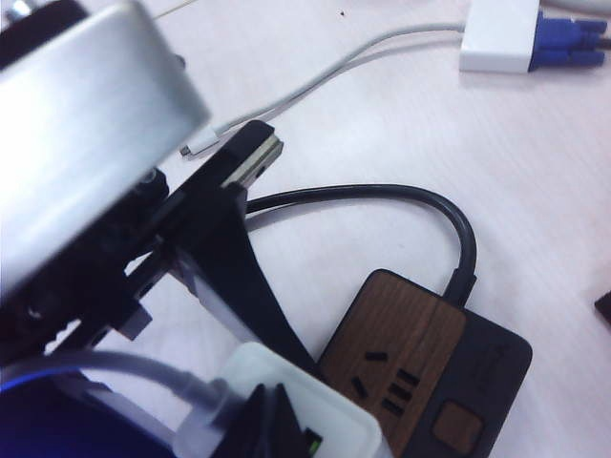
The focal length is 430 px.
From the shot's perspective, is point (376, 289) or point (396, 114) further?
point (396, 114)

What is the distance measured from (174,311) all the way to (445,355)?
0.456 ft

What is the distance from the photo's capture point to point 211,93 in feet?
0.918

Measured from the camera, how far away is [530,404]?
0.580 ft

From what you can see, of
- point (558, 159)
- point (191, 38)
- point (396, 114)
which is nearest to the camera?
point (558, 159)

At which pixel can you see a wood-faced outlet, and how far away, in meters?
(387, 377), 0.164 meters

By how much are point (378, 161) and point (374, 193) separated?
0.021 metres

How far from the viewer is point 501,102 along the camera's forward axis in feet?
0.758

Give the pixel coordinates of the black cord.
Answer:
[401,193]

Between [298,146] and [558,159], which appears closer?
[558,159]

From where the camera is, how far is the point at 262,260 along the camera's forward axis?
22.8 centimetres

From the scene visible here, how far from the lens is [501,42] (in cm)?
23.4

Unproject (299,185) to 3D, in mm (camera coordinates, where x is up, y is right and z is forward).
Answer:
(23, -7, 240)

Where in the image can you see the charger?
(305, 420)

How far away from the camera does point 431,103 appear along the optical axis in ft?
0.789

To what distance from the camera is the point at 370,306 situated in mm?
175

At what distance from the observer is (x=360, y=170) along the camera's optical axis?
9.24 inches

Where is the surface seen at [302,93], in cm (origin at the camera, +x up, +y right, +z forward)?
(8.2, -0.5, 26.4)

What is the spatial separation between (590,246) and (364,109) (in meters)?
0.133
